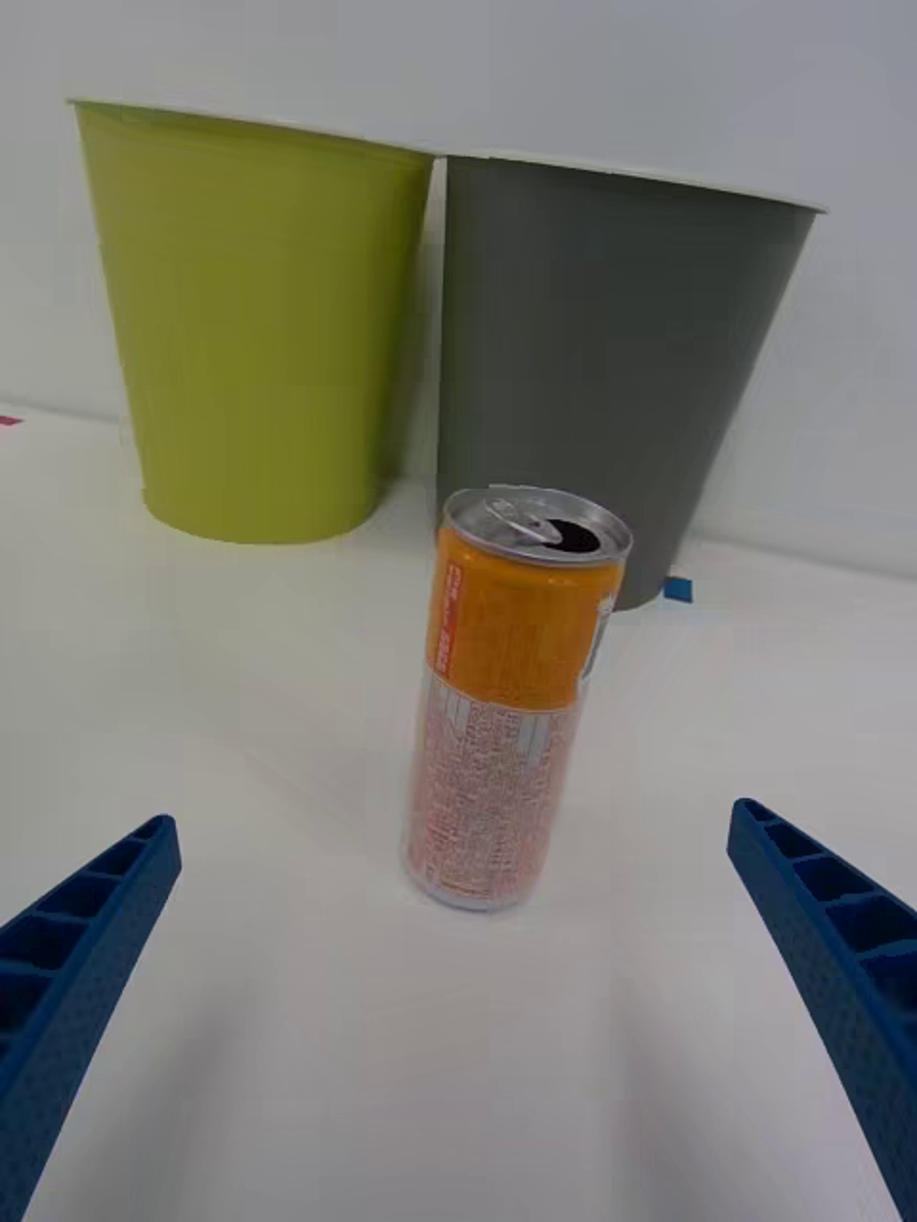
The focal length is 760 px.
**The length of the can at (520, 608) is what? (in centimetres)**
13.7 centimetres.

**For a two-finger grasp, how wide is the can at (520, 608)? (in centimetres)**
4.5 centimetres.

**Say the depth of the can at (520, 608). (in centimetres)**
19.1 centimetres.

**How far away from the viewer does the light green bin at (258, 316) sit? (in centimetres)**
39.8 centimetres.

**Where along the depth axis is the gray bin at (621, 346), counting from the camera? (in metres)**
0.363 metres.

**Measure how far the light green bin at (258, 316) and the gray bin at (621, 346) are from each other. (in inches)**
7.5 inches.

